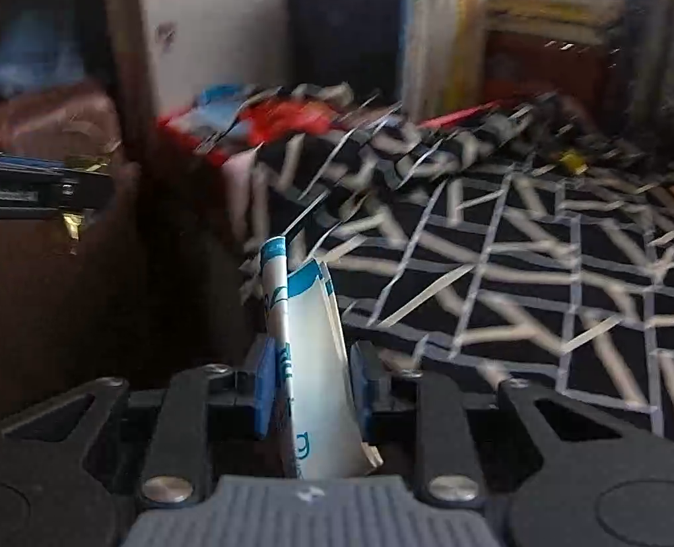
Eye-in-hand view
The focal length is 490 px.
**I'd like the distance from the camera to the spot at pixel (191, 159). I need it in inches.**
22.0

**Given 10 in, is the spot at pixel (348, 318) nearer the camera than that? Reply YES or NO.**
NO.

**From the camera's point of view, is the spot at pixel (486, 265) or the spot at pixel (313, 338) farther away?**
spot at pixel (486, 265)

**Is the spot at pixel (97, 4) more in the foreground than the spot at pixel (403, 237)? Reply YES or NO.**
NO.

